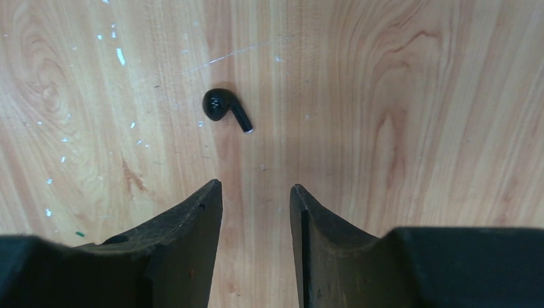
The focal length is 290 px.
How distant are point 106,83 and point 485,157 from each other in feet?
0.73

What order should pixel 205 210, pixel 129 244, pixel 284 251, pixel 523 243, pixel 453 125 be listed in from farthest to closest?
pixel 284 251
pixel 453 125
pixel 205 210
pixel 129 244
pixel 523 243

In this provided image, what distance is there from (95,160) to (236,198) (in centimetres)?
9.1

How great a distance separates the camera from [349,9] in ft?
0.45

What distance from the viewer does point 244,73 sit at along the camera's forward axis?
152mm

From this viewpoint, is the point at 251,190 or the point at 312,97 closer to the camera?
the point at 312,97

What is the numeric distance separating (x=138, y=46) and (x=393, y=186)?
0.17m

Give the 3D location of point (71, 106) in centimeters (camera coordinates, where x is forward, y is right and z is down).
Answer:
(16.1, -11.6, -2.7)

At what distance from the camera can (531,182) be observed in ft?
0.57

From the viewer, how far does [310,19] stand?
141 mm

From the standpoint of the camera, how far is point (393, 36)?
0.14 metres

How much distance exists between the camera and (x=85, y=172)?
0.587ft

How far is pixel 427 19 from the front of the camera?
0.14 m

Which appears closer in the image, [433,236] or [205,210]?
[433,236]

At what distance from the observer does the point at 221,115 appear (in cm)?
15.3

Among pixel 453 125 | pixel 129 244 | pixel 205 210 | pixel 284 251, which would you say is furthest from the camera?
pixel 284 251

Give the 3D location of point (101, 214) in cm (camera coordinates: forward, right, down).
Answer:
(19.2, -11.7, 4.1)

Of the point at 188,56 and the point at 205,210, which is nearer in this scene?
the point at 205,210

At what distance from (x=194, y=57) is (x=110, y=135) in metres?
0.07

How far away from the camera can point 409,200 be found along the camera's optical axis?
182mm

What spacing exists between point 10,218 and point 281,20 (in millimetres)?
226

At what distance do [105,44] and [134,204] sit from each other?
0.10 metres

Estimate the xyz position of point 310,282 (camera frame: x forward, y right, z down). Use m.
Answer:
(0.081, 0.011, 0.037)
